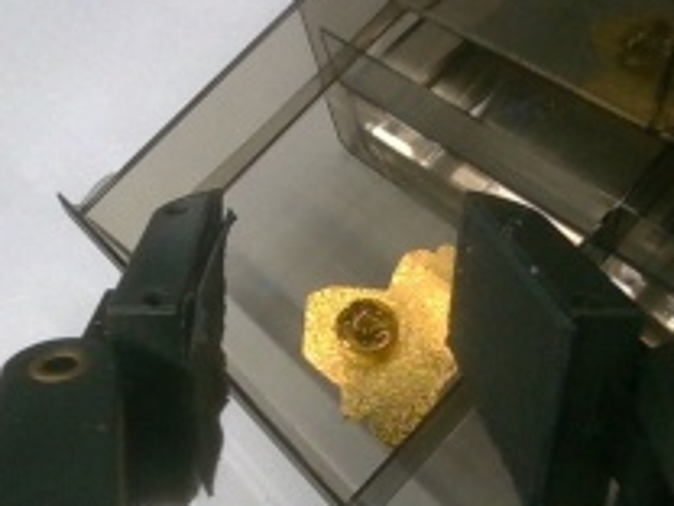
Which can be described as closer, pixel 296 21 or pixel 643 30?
pixel 643 30

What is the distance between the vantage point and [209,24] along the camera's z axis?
0.241m

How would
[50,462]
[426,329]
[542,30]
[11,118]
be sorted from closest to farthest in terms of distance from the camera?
[50,462] → [542,30] → [426,329] → [11,118]

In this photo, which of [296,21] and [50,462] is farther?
[296,21]

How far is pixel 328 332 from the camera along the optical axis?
0.134 m

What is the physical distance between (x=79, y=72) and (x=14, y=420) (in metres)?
0.209

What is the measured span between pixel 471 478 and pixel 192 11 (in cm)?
18.0

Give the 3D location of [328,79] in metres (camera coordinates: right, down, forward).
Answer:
(-0.002, -0.040, 0.162)

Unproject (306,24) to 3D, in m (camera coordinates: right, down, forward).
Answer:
(-0.007, -0.048, 0.145)

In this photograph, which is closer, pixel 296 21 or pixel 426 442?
pixel 426 442

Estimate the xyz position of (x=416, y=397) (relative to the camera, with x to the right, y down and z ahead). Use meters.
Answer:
(0.014, 0.025, 0.127)

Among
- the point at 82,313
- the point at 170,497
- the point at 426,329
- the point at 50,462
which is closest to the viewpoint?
the point at 50,462

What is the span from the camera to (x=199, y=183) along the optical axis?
149mm

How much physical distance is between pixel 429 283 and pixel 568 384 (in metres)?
0.068

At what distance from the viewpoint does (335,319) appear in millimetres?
135

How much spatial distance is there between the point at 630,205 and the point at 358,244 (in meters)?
0.080

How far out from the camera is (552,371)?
0.069 meters

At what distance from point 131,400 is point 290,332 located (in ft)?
0.352

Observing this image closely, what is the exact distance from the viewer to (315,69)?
156 millimetres

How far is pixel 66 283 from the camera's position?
20.1cm

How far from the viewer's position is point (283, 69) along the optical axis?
5.83 inches

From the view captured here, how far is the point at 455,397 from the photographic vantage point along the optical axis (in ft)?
0.407
